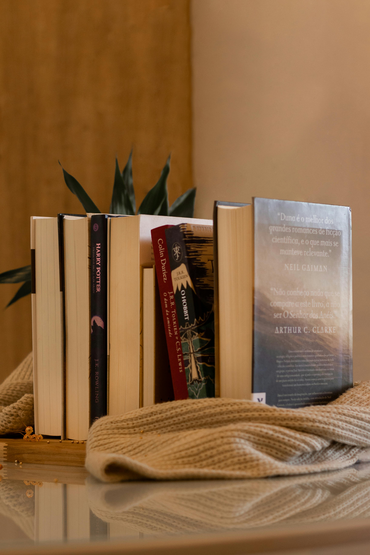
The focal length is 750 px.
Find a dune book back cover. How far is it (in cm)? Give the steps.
Position in the image: (300, 303)
Edges: (299, 406), (302, 203)
Span in pixels = sqrt((302 - 299)^2 + (406 - 203)^2) = 203 px
Actual span: about 19.9 cm
Distance = focal length * actual span / span in pixels = 750 * 19.9 / 203 = 73.5 cm
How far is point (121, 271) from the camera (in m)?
0.802
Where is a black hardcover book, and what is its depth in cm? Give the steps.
Position in the image: (63, 292)
Edges: (63, 213), (63, 438)
Span in pixels = 438 - 213 = 225 px
Actual span: about 24.9 cm
Distance = focal length * actual span / span in pixels = 750 * 24.9 / 225 = 83.0 cm
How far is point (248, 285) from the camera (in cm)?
71.4
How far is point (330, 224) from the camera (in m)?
0.762
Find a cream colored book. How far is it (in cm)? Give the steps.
Position in the image: (76, 325)
Edges: (75, 217), (78, 438)
Span in pixels = sqrt((78 - 75)^2 + (438 - 217)^2) = 221 px
Actual span: about 24.1 cm
Distance = focal length * actual span / span in pixels = 750 * 24.1 / 221 = 81.8 cm
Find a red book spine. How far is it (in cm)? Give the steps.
Position in the image: (170, 312)
Edges: (158, 228), (181, 398)
Span in pixels = sqrt((181 - 158)^2 + (398 - 228)^2) = 172 px
Actual span: about 17.8 cm
Distance = focal length * actual span / span in pixels = 750 * 17.8 / 172 = 77.6 cm
